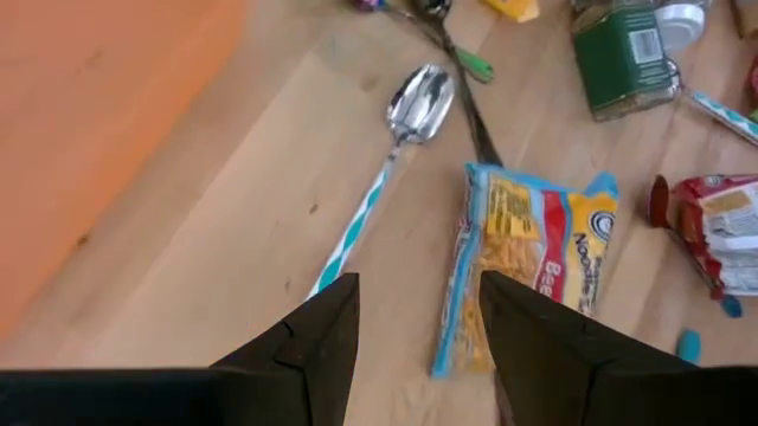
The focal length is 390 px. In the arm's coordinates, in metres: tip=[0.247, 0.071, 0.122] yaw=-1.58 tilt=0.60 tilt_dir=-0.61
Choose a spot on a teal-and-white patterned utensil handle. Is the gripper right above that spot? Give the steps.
Teal-and-white patterned utensil handle: at (335, 264)
Going straight down, the gripper lands at: (322, 276)
Gap right in the picture ≈ 0.007 m
Gap up in the picture ≈ 0.007 m
Picture right, in the arm's axes = (cos(yaw), sin(yaw)) = (cos(-1.58), sin(-1.58)) = (-0.009, -1.000)
Picture up, in the arm's axes = (-sin(yaw), cos(yaw)) = (1.000, -0.009)
Move = gap right × picture right + gap up × picture up = 0.007 × (-0.009, -1.000) + 0.007 × (1.000, -0.009) = (0.007, -0.007) m
New position = tip + move = (0.247, 0.071) + (0.007, -0.007) = (0.254, 0.064) m
Distance to move = √(0.007² + (-0.007)²) = 0.010 m
Lined up (within 0.02 m)? 0.010 < 0.02, so yes
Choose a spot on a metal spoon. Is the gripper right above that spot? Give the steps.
Metal spoon: at (422, 99)
Going straight down, the gripper lands at: (322, 276)
Gap right in the picture ≈ 0.062 m
Gap up in the picture ≈ 0.115 m
Picture right, in the arm's axes = (cos(yaw), sin(yaw)) = (cos(-1.58), sin(-1.58)) = (-0.009, -1.000)
Picture up, in the arm's axes = (-sin(yaw), cos(yaw)) = (1.000, -0.009)
Move = gap right × picture right + gap up × picture up = 0.062 × (-0.009, -1.000) + 0.115 × (1.000, -0.009) = (0.114, -0.063) m
New position = tip + move = (0.247, 0.071) + (0.114, -0.063) = (0.361, 0.008) m
Distance to move = √(0.114² + (-0.063)²) = 0.130 m
Lined up (within 0.02 m)? 0.130 ≥ 0.02, so no
